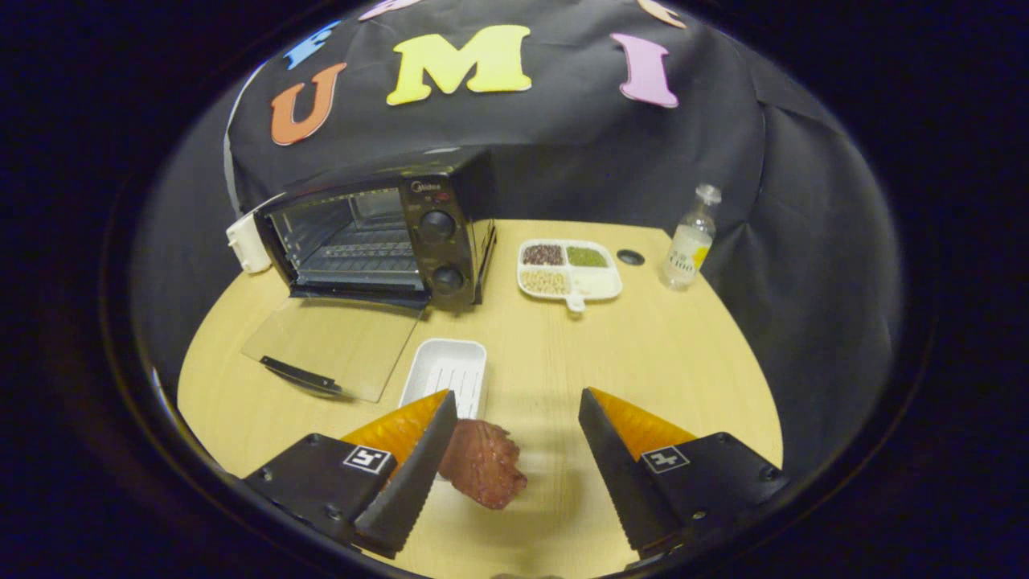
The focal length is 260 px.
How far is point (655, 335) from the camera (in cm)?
30.6
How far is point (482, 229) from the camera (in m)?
0.35
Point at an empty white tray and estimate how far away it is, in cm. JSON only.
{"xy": [445, 374], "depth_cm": 25.3}
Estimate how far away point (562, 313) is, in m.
0.34
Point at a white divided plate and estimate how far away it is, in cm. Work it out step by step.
Location: (600, 282)
Opposite edges: (516, 273), (620, 278)
Size in the image = √((620 − 516)² + (278 − 273)²) = 104 px
Real size ≈ 16.0 cm
Depth = focal length × real size / size in the image = 260 × 16.0 / 104 = 40.0 cm
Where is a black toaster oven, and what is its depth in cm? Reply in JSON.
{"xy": [386, 241], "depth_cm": 40.6}
